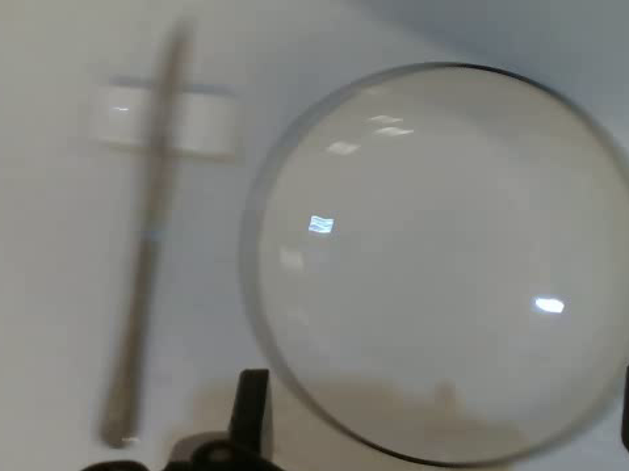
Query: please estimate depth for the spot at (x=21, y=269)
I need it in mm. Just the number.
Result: 430
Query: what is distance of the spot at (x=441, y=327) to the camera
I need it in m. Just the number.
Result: 0.382
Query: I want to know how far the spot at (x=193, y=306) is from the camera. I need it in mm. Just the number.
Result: 410
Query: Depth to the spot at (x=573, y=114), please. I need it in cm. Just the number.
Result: 38.7
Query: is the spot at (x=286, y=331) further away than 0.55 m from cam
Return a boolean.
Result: False
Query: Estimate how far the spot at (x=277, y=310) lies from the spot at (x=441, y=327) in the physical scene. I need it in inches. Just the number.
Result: 3.2
